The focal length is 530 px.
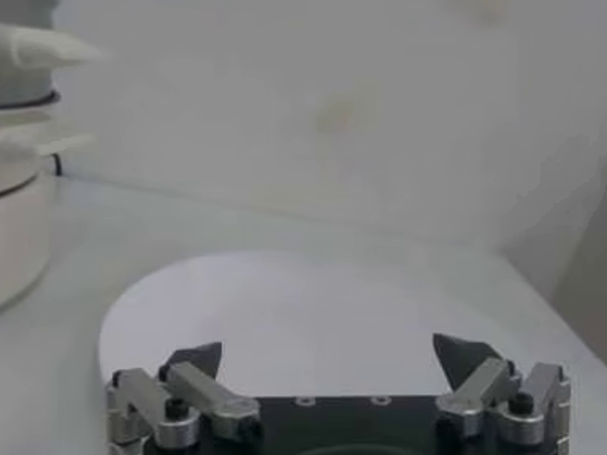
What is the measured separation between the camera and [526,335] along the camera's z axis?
485 millimetres

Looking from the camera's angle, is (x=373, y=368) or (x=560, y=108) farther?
(x=560, y=108)

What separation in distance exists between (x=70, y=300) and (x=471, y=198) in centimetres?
51.0

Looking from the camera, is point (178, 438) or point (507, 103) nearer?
point (178, 438)

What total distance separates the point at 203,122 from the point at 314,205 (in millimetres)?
182

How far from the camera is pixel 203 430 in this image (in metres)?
0.148

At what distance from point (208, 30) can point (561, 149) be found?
47.6 cm

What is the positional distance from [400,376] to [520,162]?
1.385ft

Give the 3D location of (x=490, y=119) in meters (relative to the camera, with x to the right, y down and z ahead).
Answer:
(0.240, -0.138, 0.669)

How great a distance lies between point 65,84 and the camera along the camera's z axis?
2.210ft

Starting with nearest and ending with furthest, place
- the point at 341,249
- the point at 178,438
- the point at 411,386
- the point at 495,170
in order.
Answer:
the point at 178,438 < the point at 411,386 < the point at 341,249 < the point at 495,170

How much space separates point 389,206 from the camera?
2.336ft

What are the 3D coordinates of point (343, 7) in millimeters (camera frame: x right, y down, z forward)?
(48, -267, 634)

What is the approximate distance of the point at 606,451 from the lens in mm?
342

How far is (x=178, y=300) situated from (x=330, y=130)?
1.170ft

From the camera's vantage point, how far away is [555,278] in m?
0.734

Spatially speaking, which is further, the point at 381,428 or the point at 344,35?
the point at 344,35

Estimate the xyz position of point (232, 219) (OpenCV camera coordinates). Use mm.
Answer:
(-89, -10, 658)

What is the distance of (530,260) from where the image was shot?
72.8cm

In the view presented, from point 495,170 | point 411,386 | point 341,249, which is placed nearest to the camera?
point 411,386

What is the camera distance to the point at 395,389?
0.361 metres

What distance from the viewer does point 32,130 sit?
333 mm
